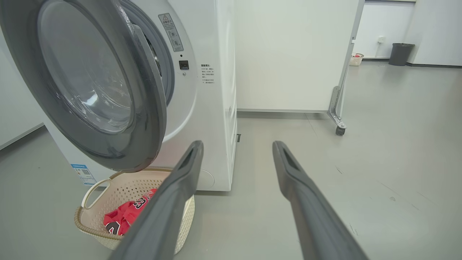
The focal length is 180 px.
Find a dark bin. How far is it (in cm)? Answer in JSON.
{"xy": [400, 54], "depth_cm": 236.5}
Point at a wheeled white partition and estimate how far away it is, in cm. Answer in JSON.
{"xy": [337, 119], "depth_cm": 100.2}
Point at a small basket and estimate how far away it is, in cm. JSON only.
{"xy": [357, 59], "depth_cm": 240.8}
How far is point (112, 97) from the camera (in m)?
0.506
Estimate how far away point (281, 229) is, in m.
0.526
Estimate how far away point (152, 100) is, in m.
0.280
